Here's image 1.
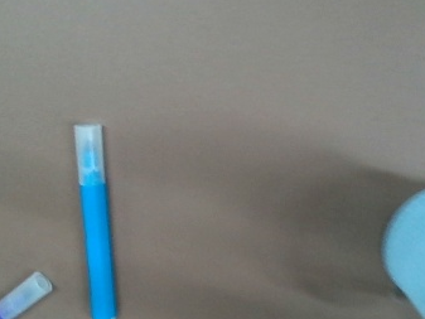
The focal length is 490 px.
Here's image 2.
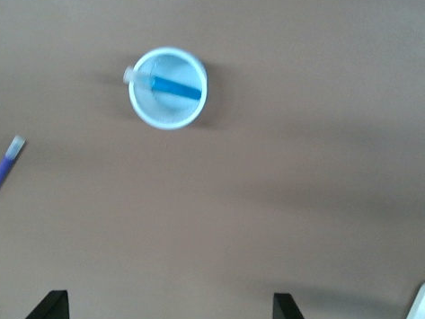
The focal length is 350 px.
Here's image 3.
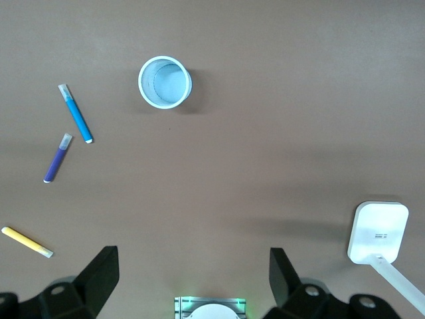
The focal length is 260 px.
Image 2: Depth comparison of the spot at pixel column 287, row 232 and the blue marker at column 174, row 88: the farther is the spot at pixel column 287, row 232.
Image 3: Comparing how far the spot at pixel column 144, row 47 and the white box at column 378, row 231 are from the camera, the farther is the white box at column 378, row 231.
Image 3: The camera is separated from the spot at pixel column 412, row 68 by 52.9 centimetres.
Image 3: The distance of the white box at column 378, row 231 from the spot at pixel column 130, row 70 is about 67.9 centimetres.
